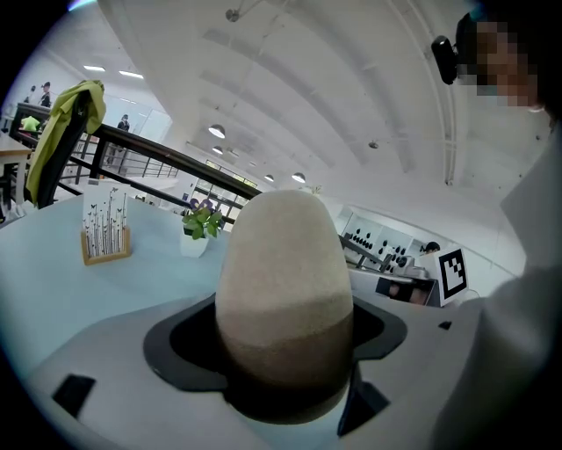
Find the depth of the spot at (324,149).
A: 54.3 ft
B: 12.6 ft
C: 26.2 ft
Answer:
B
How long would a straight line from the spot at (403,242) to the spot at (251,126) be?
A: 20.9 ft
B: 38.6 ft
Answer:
A
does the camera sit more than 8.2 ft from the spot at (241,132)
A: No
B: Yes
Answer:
B
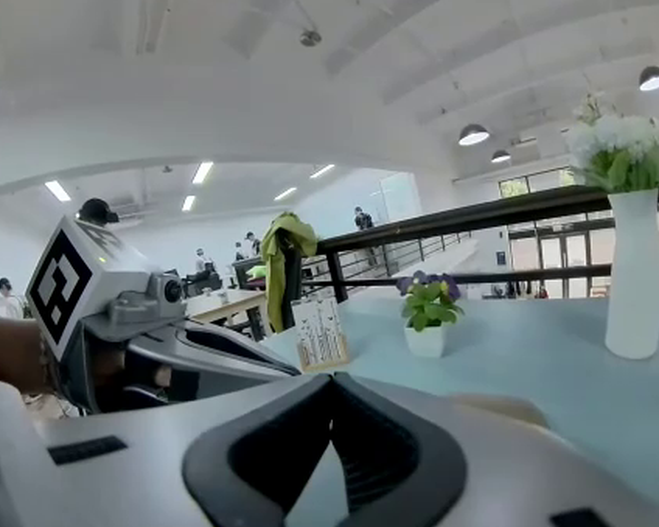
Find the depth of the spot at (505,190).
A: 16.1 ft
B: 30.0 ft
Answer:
A
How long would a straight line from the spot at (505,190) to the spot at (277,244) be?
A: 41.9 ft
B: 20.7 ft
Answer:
B
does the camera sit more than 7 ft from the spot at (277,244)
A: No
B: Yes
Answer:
A
